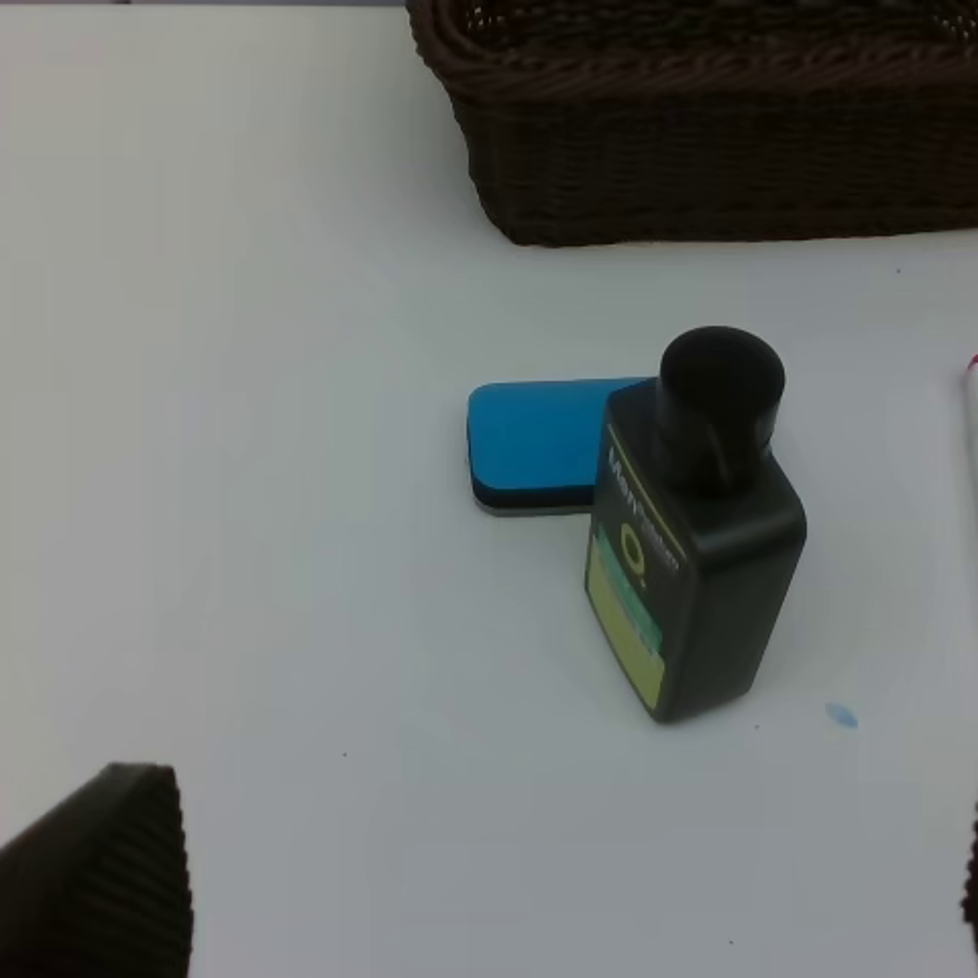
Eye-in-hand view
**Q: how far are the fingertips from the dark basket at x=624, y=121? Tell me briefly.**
The distance from the fingertips to the dark basket at x=624, y=121 is 374 mm.

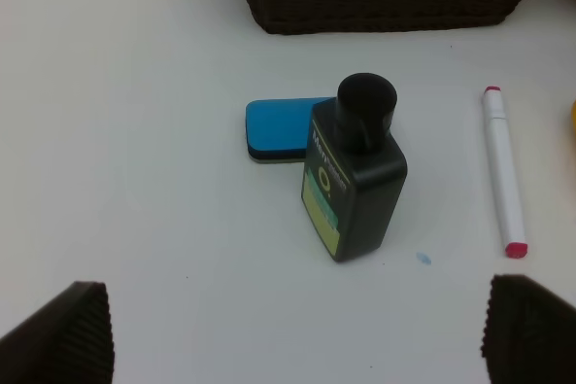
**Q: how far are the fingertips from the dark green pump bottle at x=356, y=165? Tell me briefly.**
The distance from the fingertips to the dark green pump bottle at x=356, y=165 is 205 mm.

